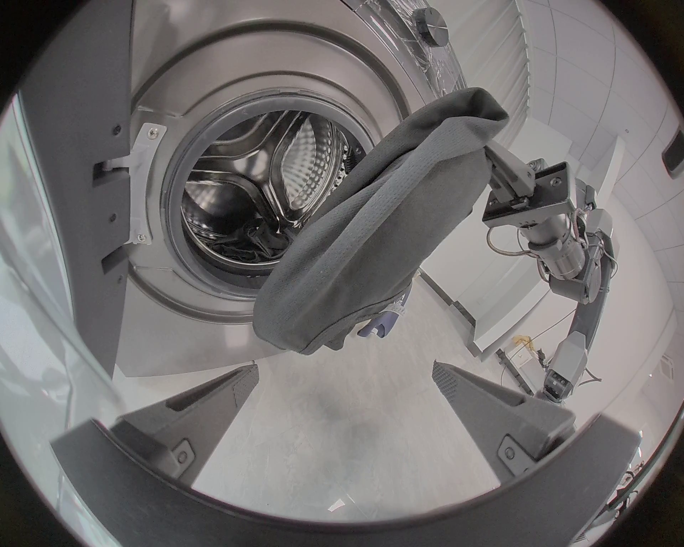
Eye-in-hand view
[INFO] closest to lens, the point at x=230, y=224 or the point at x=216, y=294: The point at x=216, y=294.
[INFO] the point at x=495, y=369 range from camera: 1.563m.
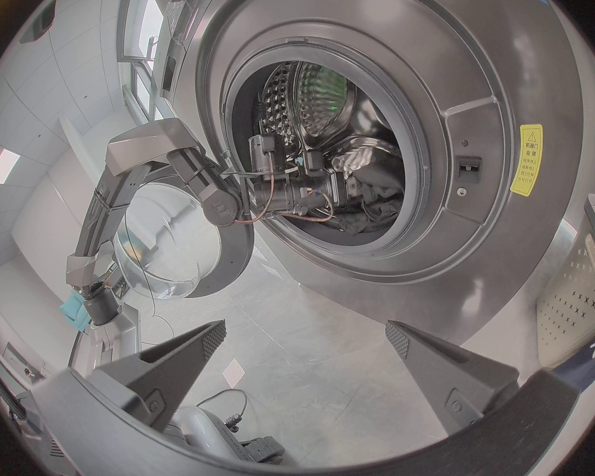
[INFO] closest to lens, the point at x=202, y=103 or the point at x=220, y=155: The point at x=202, y=103.
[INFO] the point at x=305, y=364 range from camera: 0.455m.
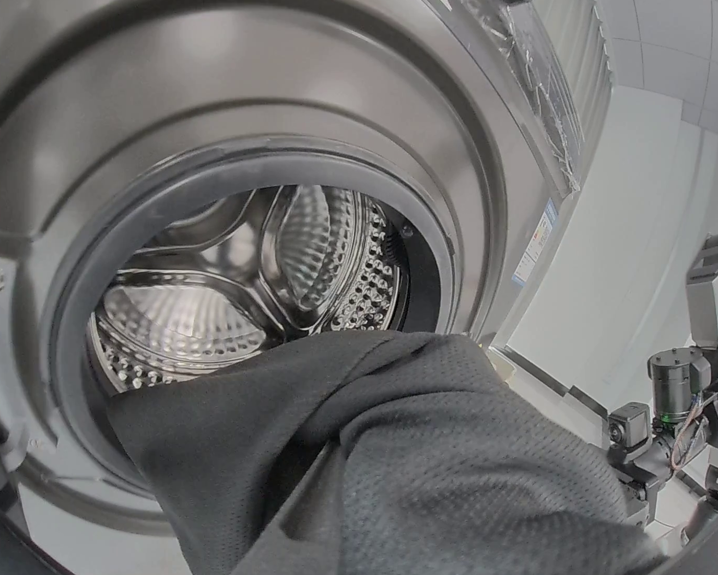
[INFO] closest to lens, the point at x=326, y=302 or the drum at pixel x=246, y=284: The drum at pixel x=246, y=284.
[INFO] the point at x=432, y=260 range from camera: 0.219m.
